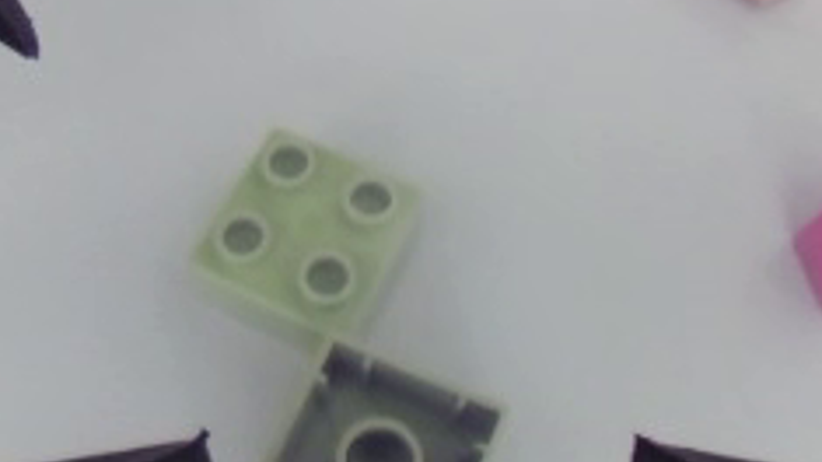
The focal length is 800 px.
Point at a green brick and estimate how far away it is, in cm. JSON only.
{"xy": [302, 246], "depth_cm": 13.5}
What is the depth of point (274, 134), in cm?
14.1
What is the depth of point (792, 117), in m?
0.181
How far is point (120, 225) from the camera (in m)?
0.154
